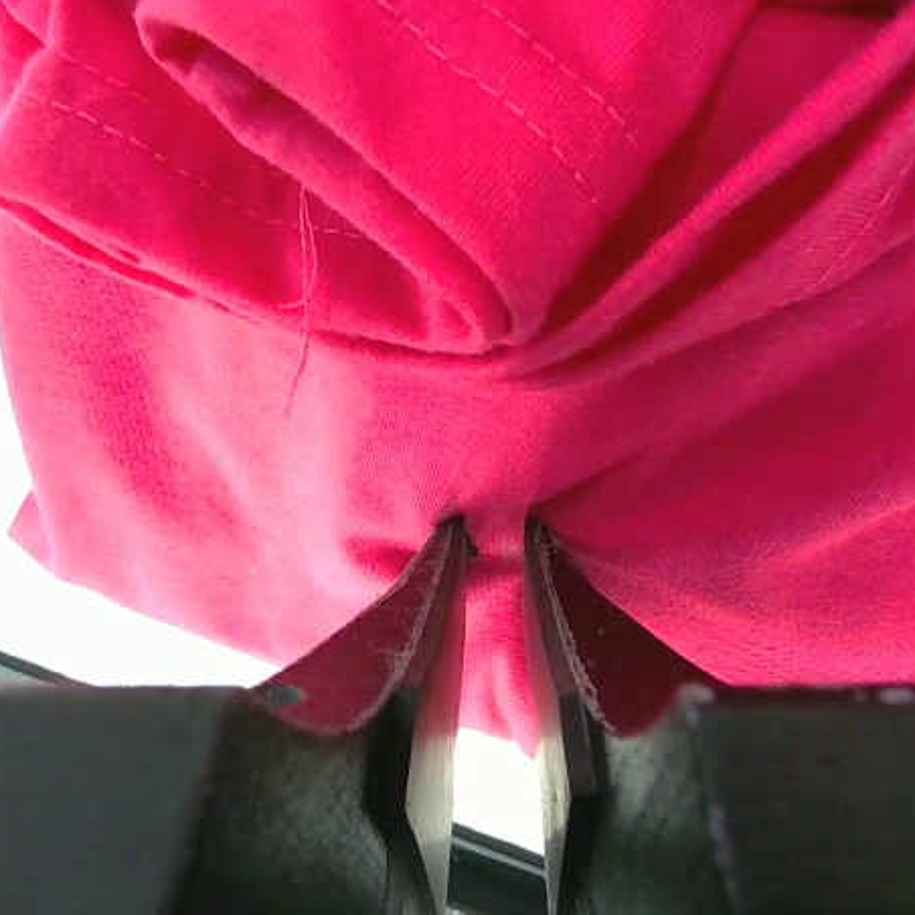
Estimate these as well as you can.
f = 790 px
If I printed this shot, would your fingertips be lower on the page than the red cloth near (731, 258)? Yes.
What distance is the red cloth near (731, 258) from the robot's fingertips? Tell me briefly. About 3.0 inches from the red cloth.
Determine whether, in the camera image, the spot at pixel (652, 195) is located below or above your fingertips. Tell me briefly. In the camera image, the spot at pixel (652, 195) is above the fingertips.
